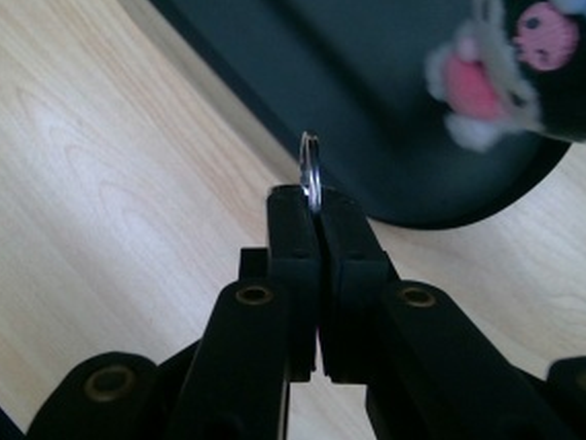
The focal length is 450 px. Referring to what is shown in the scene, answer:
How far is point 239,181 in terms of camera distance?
0.838 ft

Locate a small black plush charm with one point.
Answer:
[556,50]

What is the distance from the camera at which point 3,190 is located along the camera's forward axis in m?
0.26

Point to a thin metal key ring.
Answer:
(309, 167)

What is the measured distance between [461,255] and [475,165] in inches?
2.01

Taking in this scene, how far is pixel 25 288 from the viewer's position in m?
0.26

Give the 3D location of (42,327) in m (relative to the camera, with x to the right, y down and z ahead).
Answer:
(-0.150, 0.064, 0.260)

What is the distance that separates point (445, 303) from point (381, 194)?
7.37 inches

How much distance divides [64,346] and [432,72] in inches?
10.27

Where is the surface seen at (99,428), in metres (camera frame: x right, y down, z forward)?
(-0.022, 0.023, 0.049)

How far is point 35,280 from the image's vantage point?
25.9cm

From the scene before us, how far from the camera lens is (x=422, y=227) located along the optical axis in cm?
25.5

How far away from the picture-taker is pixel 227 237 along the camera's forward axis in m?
0.26

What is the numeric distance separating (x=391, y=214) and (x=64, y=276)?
0.637ft

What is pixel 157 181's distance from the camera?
0.26m

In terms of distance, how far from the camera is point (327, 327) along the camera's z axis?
0.08m
